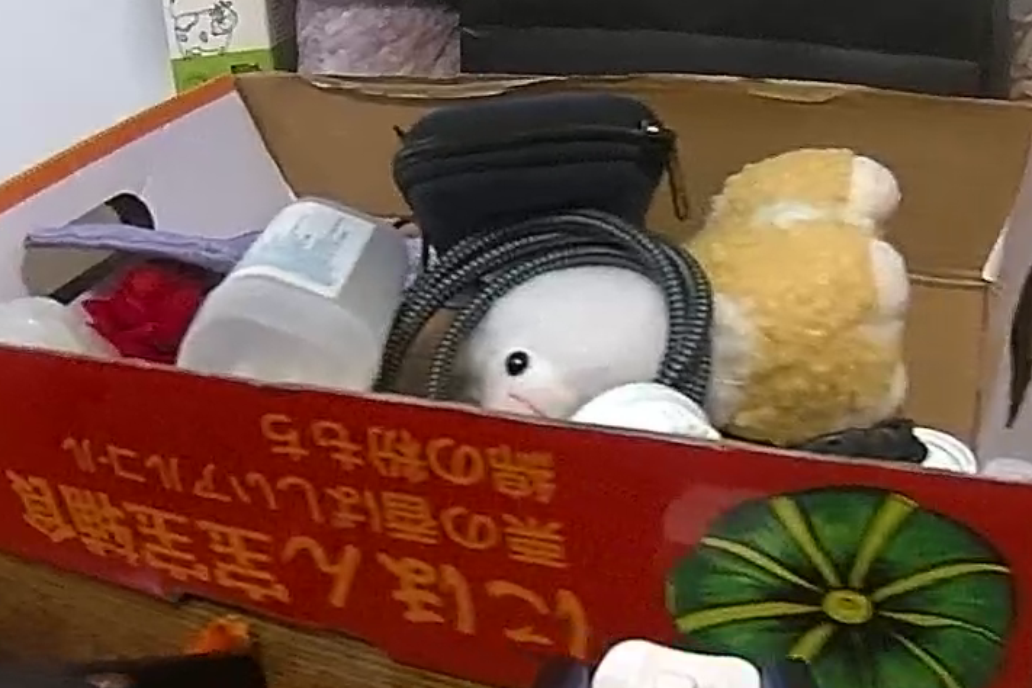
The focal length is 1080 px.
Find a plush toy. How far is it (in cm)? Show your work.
Pixel: (804, 277)
Opposite edges: (714, 306), (907, 286)
Apparent size = sqrt((907 - 714)^2 + (306 - 286)^2) = 194 px
Physical size: about 5.0 cm
Depth = focal length * physical size / apparent size = 1080 * 5.0 / 194 = 27.8 cm
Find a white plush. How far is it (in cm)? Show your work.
Pixel: (571, 336)
Opposite edges: (465, 386), (662, 296)
Apparent size = sqrt((662 - 465)^2 + (386 - 296)^2) = 217 px
Physical size: about 5.7 cm
Depth = focal length * physical size / apparent size = 1080 * 5.7 / 217 = 28.4 cm
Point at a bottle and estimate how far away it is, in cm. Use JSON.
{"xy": [305, 309], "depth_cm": 22.8}
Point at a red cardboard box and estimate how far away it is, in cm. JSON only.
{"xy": [466, 539], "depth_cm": 19.4}
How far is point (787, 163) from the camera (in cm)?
31.2
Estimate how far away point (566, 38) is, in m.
0.500
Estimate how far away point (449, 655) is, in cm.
21.6
